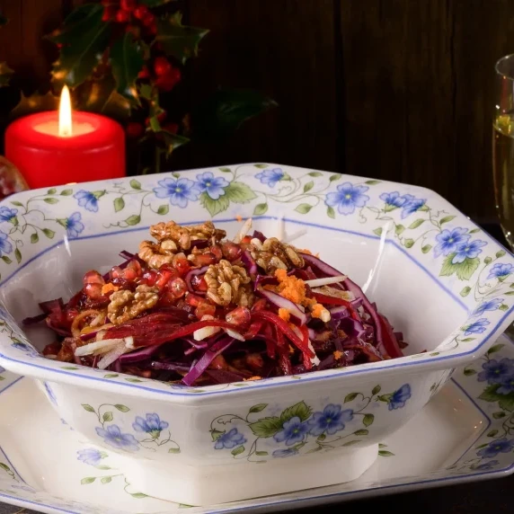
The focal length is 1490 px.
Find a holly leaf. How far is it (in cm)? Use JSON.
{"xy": [226, 112], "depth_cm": 98.7}
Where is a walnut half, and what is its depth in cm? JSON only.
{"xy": [131, 303], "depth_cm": 68.0}
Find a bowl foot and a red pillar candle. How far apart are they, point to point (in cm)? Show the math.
Bowl foot: at (245, 475), depth: about 64.8 cm
Red pillar candle: at (66, 146), depth: about 92.8 cm
Offset across the image: about 20.0 cm
Depth offset = 92.8 - 64.8 = 28.0 cm
Straight-line distance = sqrt(offset across the image^2 + depth offset^2) = sqrt(20.0^2 + 28.0^2) = 34.4 cm
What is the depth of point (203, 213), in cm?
78.8
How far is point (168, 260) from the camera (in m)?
0.702
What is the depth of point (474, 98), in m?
1.036
